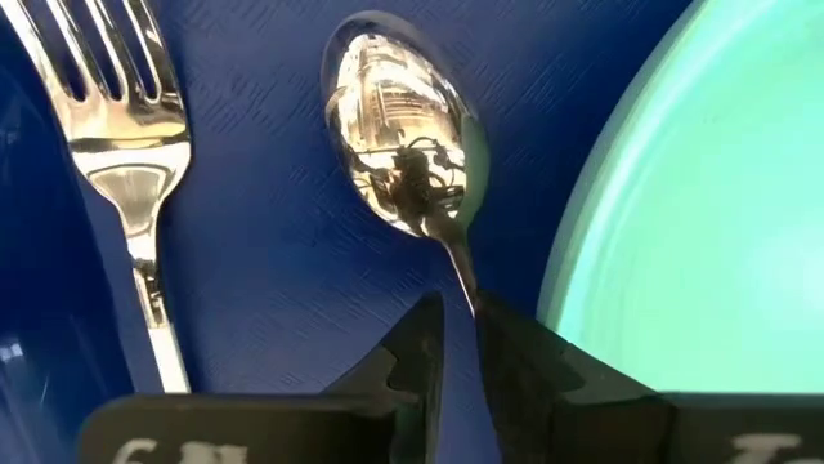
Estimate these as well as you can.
Input: What's the lateral misalignment of the silver metal fork seen at (122, 142) relative to the jaws in cm? Spell it out.
Output: Eight centimetres to the left.
Input: In the wrist camera image, what side-to-side and up-down translation aligns the tool tip with the silver metal spoon seen at (398, 135) in cm? Spell it out.
Output: One centimetre to the left, four centimetres up.
Input: Need depth of the silver metal fork seen at (122, 142) from the camera. Report lengths in cm. Spell it out.
Output: Nine centimetres.
